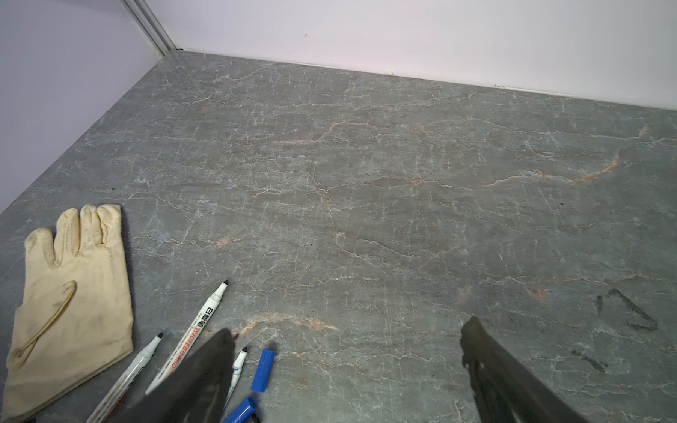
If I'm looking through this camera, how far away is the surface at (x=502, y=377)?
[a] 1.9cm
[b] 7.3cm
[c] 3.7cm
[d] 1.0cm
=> [b] 7.3cm
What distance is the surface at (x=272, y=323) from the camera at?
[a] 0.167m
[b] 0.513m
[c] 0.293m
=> [c] 0.293m
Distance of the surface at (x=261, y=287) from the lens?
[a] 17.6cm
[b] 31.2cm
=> [b] 31.2cm
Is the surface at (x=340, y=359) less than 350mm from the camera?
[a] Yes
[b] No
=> [a] Yes
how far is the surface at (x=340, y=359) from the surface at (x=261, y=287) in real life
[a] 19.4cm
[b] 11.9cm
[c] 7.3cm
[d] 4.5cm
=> [b] 11.9cm
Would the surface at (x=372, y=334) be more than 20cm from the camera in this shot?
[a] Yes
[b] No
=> [a] Yes
